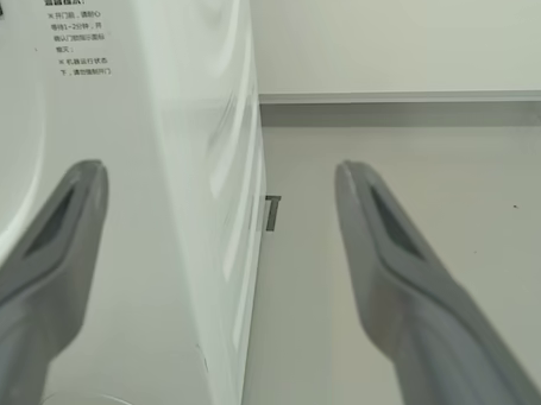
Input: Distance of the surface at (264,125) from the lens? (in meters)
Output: Around 1.094 meters.
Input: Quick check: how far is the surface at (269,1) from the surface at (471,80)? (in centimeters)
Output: Around 35.0 centimeters.
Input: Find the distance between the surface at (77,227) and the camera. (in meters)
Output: Around 0.086 meters.
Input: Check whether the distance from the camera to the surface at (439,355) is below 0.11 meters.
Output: Yep.
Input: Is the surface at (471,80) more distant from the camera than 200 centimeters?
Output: Nope.
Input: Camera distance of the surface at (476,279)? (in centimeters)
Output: Around 76.9 centimeters.
